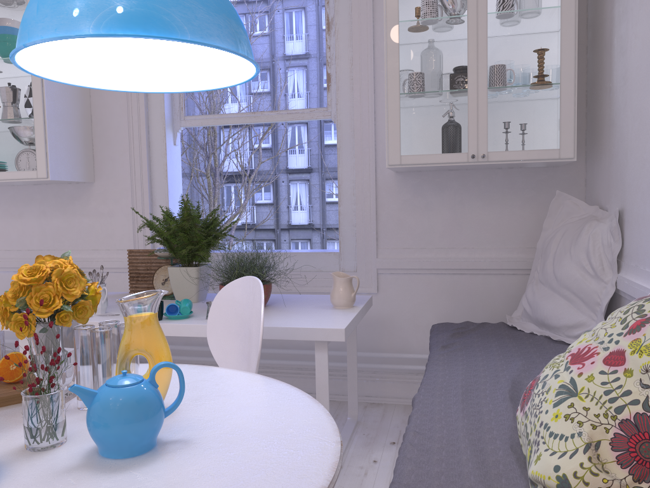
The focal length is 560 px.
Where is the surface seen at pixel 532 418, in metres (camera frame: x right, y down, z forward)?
(0.42, 0.36, 1.15)

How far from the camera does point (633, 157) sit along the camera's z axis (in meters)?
2.06

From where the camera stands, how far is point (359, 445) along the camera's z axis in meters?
2.51

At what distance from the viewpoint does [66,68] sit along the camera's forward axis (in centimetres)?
149

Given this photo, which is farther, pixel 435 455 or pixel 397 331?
pixel 397 331

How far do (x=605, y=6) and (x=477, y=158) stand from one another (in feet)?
2.72

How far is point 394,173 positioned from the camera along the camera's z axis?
118 inches

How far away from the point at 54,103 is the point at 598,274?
9.25 feet

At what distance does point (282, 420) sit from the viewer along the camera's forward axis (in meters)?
1.17

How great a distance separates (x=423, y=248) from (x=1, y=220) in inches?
103

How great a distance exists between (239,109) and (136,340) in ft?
7.64

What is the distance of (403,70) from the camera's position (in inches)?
100

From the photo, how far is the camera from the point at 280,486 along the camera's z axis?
2.95 feet

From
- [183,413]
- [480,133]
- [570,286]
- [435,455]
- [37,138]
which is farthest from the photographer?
[37,138]

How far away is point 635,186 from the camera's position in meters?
2.03

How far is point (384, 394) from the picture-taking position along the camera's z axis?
10.0ft

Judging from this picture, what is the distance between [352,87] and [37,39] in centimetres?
208

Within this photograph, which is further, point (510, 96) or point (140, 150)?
point (140, 150)

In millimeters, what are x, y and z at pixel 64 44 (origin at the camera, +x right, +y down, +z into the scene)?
(-676, -518, 1460)

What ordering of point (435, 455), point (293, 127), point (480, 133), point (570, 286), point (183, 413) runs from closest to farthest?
point (183, 413)
point (435, 455)
point (570, 286)
point (480, 133)
point (293, 127)

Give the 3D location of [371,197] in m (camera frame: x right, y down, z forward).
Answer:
(0.25, -0.25, 3.01)

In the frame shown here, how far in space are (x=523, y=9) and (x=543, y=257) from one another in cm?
110
